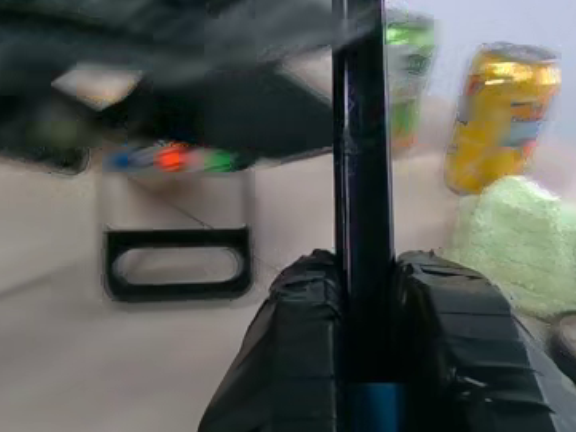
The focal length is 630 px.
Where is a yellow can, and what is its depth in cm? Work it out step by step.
Pixel: (514, 80)
Edge pixels: (457, 106), (538, 133)
Span in the image = sqrt((538 - 457)^2 + (133 - 106)^2) = 85 px
Real span ≈ 5.7 cm
Depth = focal length * real span / span in the image = 630 * 5.7 / 85 = 42.2 cm
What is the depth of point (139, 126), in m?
0.16
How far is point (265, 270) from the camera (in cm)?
34.0
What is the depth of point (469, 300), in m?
0.07
